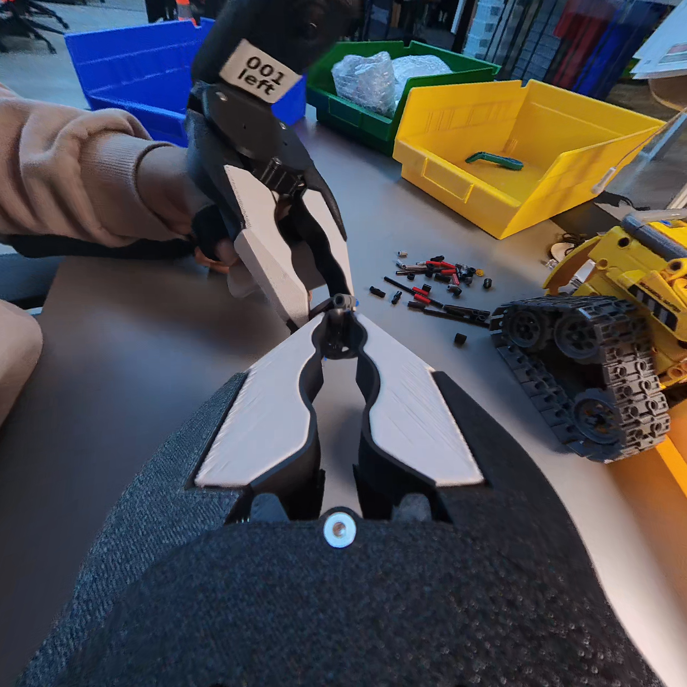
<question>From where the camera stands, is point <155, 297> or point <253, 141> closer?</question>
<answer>point <253, 141></answer>
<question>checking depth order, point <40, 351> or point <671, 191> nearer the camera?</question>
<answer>point <40, 351></answer>
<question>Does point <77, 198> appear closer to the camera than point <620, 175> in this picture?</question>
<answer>Yes.</answer>
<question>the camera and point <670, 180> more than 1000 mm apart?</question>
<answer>Yes.</answer>
